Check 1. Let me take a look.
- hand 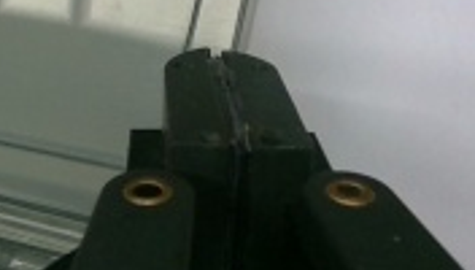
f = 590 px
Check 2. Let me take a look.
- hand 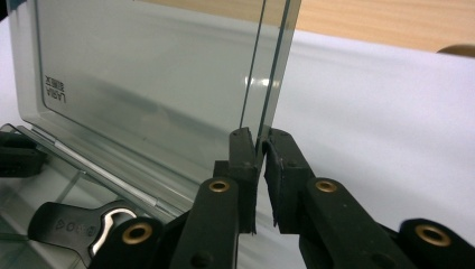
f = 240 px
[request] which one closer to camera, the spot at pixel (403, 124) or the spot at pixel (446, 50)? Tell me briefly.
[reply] The spot at pixel (403, 124) is nearer the lens.
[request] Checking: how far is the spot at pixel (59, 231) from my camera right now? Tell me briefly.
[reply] 162 mm, roughly.
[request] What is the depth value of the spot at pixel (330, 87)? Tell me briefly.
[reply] Its depth is about 183 mm.
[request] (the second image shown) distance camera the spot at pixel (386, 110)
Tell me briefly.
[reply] The camera is 164 mm from the spot at pixel (386, 110).
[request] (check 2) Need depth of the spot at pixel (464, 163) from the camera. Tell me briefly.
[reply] I'd say 140 mm.
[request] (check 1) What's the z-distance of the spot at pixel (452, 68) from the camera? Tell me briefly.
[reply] I'd estimate 156 mm.
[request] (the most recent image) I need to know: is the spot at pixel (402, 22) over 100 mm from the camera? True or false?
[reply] true
